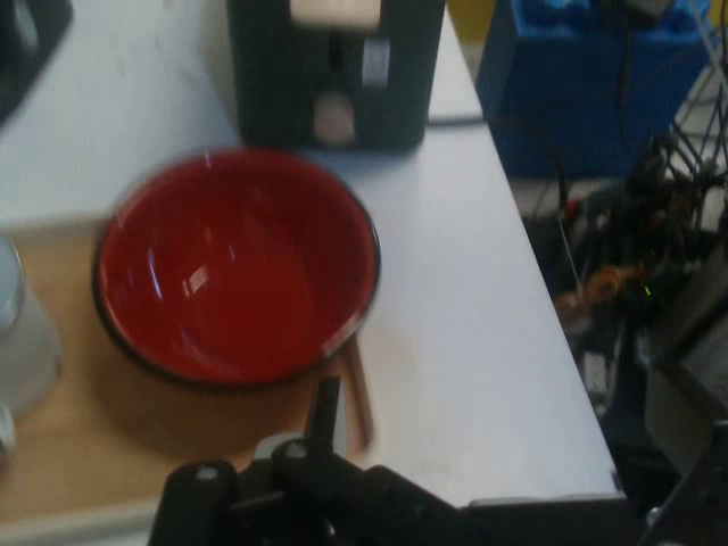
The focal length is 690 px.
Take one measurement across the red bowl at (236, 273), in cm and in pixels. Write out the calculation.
Actual size ≈ 15.1 cm
Edge pixels: (96, 267), (378, 267)
Apparent size = 378 − 96 = 282 px
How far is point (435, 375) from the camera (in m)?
0.419
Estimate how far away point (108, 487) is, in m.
0.369
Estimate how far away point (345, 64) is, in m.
0.434
